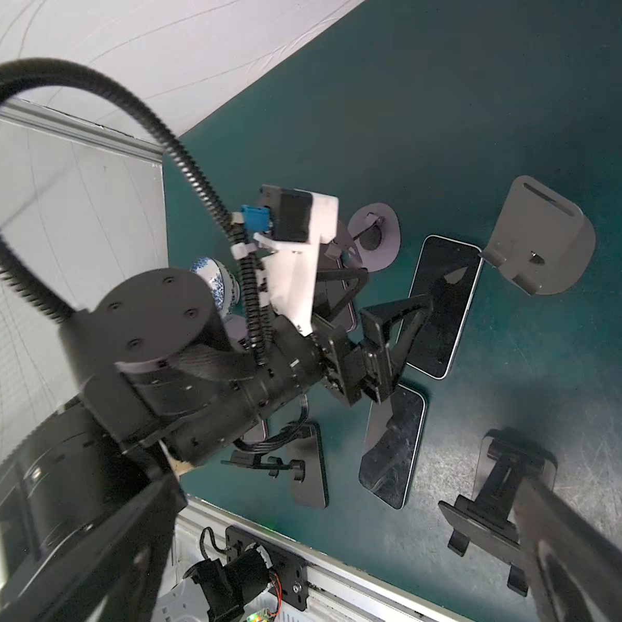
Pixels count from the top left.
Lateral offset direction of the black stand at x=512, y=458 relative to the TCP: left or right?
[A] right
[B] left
A
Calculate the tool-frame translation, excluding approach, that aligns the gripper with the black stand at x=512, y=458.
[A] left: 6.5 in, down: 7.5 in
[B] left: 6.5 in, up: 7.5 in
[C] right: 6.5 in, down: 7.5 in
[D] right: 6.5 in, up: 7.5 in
C
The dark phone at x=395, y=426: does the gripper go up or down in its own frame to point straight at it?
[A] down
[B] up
A
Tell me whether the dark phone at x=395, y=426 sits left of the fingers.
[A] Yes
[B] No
B
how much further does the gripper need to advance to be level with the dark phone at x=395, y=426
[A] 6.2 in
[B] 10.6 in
B
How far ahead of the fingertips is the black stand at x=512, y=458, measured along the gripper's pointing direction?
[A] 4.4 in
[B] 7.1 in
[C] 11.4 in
B
